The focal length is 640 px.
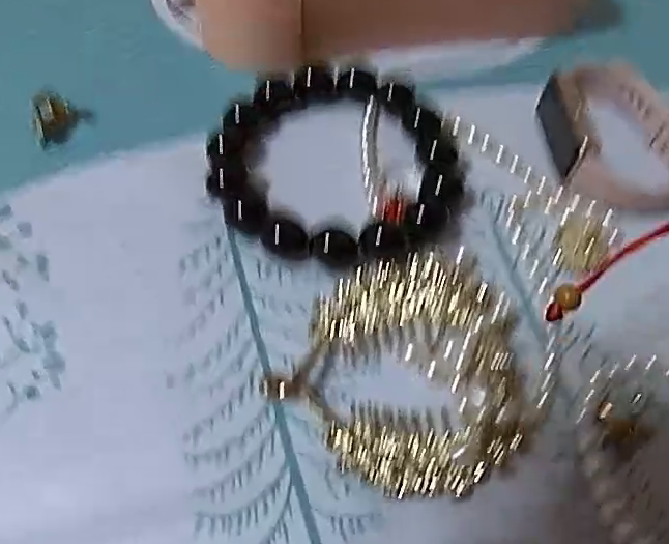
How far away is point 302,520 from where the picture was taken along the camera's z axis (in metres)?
0.162

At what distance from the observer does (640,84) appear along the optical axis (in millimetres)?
234

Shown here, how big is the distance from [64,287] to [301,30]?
0.415ft

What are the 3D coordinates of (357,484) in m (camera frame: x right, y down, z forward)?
(0.006, 0.058, 0.168)

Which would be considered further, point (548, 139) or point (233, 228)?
point (548, 139)

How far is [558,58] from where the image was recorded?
264 mm

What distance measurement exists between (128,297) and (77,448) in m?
0.050

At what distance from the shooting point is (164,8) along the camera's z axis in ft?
0.910

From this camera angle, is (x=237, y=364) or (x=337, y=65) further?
(x=337, y=65)

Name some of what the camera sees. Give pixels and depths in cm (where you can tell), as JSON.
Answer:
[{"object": "small dark charm", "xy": [51, 116], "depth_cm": 22.6}, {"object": "pink watch band", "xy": [620, 140]}, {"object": "black bead bracelet", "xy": [336, 166]}]

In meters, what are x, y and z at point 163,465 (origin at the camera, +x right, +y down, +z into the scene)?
(-0.049, 0.053, 0.170)

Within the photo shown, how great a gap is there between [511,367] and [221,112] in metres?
0.142

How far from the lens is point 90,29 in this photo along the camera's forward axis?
27.2 cm

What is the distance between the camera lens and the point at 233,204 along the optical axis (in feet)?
0.661

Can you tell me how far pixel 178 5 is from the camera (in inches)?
10.94

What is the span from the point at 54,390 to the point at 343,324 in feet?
0.299

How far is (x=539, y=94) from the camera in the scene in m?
0.250

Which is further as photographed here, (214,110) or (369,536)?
(214,110)
